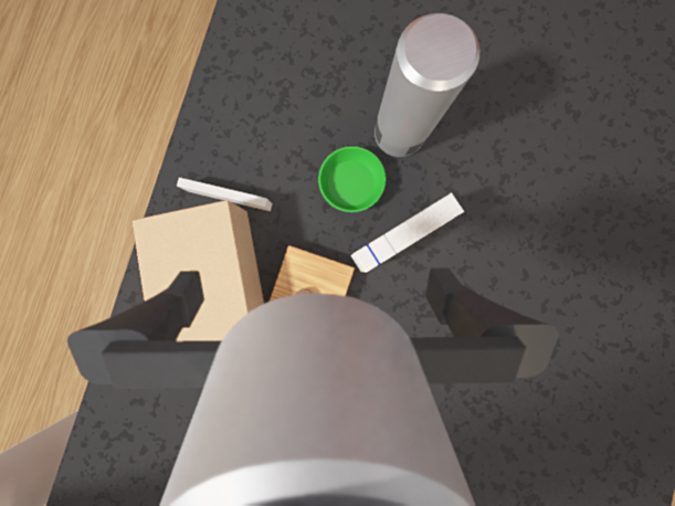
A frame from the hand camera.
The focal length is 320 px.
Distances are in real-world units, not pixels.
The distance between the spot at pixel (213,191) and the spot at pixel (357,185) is 144 mm.
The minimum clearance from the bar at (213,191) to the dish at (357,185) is 53 mm.
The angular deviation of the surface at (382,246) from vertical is 90°.
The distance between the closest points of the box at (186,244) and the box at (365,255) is 98 mm.
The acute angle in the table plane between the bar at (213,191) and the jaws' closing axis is 14°.
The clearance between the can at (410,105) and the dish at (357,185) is 15 mm.
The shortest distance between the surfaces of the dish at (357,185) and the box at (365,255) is 31 mm.
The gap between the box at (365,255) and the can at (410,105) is 57 mm.
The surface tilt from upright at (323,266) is 90°.
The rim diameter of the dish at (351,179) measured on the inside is 62 mm.
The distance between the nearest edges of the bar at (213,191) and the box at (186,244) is 7 mm.
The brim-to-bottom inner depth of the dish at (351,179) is 15 mm.
